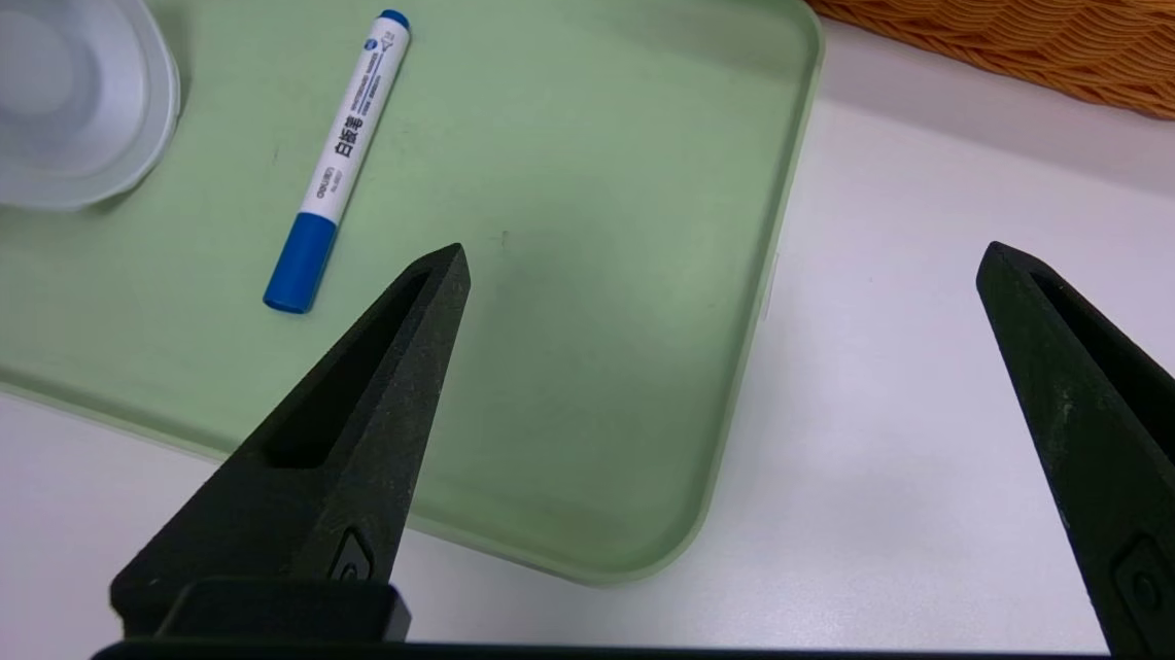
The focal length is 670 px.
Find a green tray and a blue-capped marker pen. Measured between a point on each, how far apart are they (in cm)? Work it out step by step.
Green tray: at (587, 141), depth ≈ 29.8 cm
Blue-capped marker pen: at (294, 282), depth ≈ 25.8 cm
Difference in the image plane ≈ 12.7 cm
Depth difference = 29.8 - 25.8 = 4.0 cm
Straight-line distance = √(difference in the image plane² + depth difference²) = √(12.7² + 4.0²) = 13.3 cm
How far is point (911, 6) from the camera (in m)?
0.296
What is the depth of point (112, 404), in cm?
25.5
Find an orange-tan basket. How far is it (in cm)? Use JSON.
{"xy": [1149, 18], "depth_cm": 23.7}
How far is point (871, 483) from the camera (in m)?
0.246
